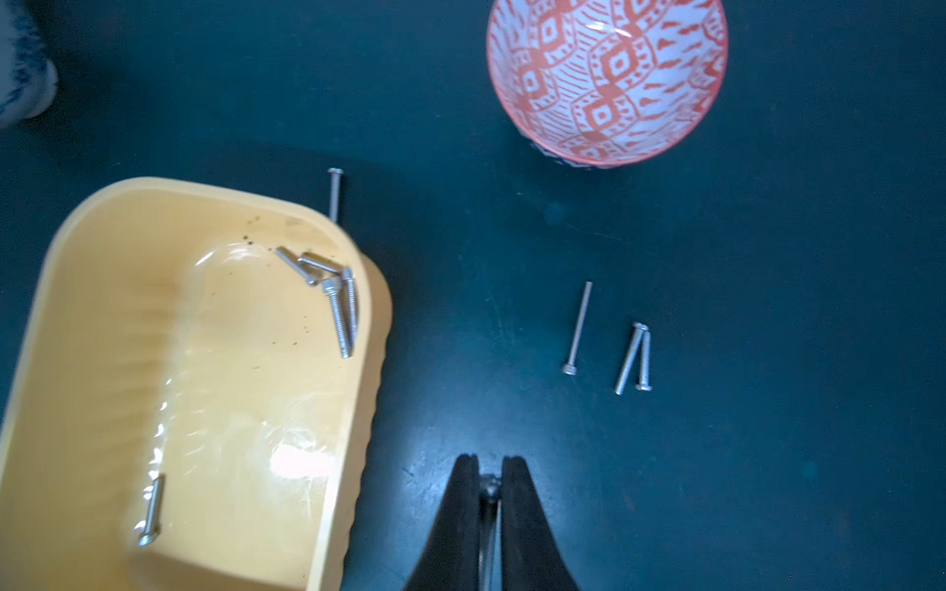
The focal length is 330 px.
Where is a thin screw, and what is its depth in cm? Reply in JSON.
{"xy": [642, 329], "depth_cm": 20.9}
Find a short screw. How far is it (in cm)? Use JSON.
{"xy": [642, 386], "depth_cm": 20.6}
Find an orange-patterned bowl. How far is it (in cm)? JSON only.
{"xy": [606, 72], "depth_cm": 20.9}
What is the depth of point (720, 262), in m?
0.213
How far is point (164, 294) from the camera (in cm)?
20.9
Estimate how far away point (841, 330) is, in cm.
20.6
